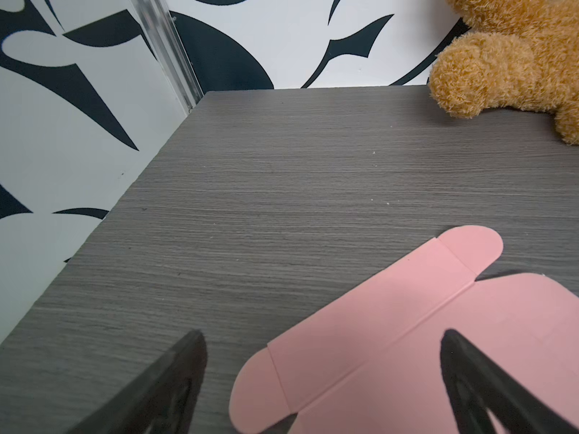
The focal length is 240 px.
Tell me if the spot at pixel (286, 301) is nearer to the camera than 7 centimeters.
No.
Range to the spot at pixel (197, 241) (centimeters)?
23.6 centimeters.
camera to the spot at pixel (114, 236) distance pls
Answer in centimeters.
25.9 centimeters.
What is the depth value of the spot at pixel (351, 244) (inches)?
7.9 inches.
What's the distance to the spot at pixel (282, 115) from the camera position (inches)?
13.8 inches.
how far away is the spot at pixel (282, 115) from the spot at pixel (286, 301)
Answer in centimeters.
25.9 centimeters.
